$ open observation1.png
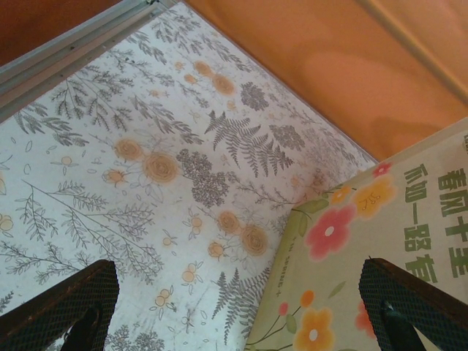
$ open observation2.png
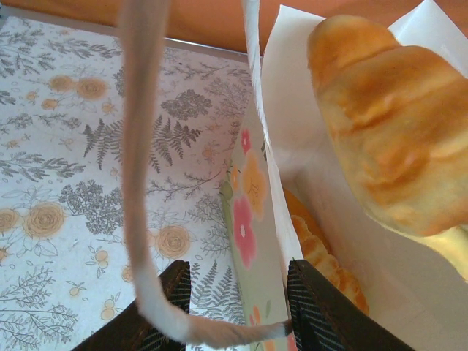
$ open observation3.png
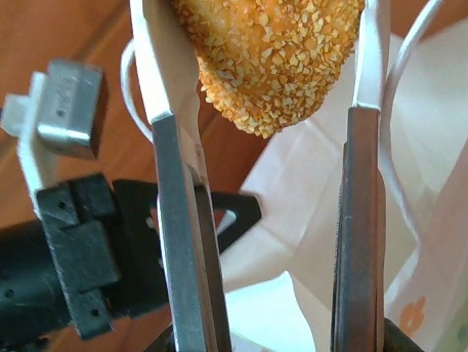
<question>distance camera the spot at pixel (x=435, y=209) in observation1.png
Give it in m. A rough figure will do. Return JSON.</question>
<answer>{"answer_m": 0.21}</answer>
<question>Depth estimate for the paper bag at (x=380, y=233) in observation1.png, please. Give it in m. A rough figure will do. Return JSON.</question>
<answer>{"answer_m": 0.24}</answer>
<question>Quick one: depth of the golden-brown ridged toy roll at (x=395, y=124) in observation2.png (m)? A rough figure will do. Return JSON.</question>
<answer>{"answer_m": 0.11}</answer>
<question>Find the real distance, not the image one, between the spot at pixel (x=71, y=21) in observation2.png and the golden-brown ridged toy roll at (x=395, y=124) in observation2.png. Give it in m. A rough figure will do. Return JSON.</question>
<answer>{"answer_m": 0.53}</answer>
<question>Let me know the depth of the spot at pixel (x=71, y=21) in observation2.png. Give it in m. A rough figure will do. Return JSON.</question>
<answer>{"answer_m": 0.46}</answer>
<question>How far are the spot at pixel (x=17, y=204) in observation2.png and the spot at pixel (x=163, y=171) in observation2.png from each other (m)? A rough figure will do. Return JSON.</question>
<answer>{"answer_m": 0.17}</answer>
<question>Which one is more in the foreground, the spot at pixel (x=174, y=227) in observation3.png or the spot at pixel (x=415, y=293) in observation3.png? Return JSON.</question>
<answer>{"answer": "spot at pixel (x=174, y=227) in observation3.png"}</answer>
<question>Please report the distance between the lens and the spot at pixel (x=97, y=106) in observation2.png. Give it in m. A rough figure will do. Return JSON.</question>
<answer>{"answer_m": 0.40}</answer>
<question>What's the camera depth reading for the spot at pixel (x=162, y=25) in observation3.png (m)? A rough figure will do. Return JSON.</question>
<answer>{"answer_m": 0.11}</answer>
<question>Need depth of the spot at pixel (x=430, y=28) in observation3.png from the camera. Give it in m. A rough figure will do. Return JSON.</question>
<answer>{"answer_m": 0.58}</answer>
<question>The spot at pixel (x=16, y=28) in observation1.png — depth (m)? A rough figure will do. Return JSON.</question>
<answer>{"answer_m": 0.32}</answer>
